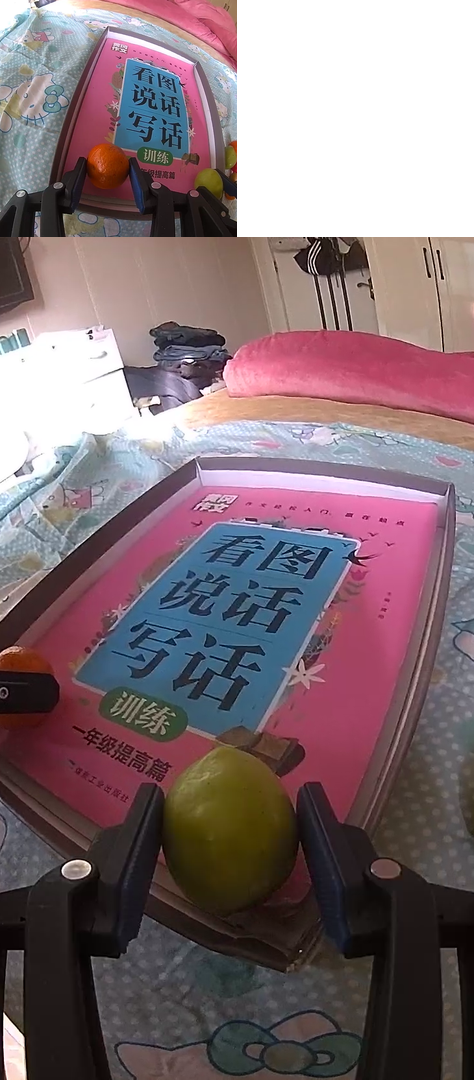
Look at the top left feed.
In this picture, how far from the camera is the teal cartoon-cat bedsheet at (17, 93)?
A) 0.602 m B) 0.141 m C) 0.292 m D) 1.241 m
B) 0.141 m
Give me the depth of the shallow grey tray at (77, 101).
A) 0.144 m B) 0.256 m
A) 0.144 m
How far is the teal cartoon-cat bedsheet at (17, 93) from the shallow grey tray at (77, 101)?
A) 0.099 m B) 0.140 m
A) 0.099 m
